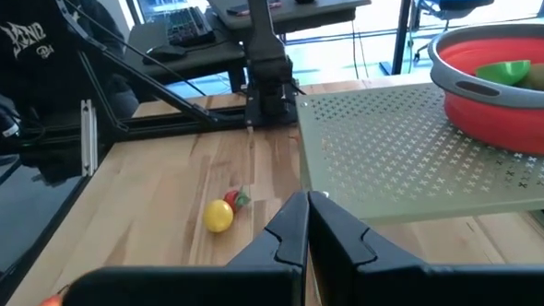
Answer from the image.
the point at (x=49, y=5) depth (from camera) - 50 cm
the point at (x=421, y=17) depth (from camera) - 307 cm
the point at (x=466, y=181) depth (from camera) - 26 cm
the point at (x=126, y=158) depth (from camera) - 62 cm
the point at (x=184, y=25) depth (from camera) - 106 cm
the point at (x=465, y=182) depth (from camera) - 26 cm
